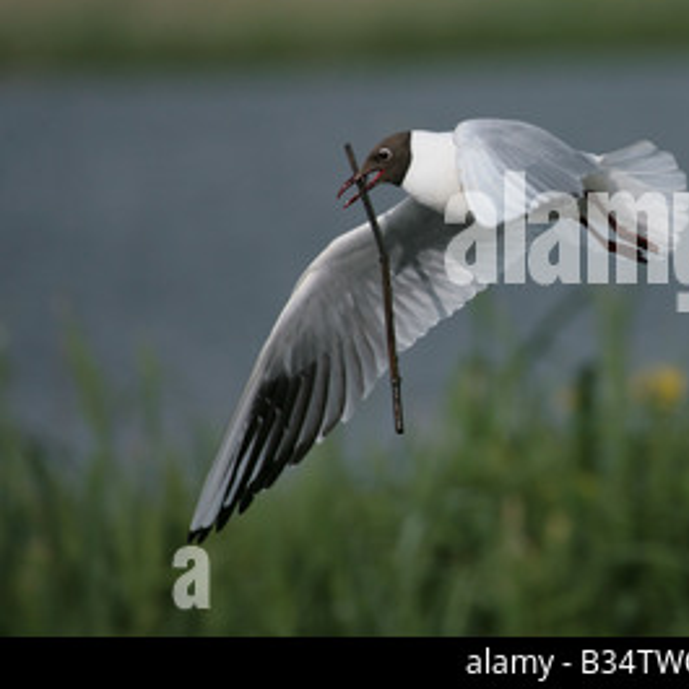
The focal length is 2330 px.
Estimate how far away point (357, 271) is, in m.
2.62
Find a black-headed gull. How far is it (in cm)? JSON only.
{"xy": [422, 282], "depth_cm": 255.2}
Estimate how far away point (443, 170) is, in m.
2.12
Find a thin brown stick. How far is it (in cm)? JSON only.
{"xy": [386, 295], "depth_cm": 225.7}
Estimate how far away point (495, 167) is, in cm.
201.6
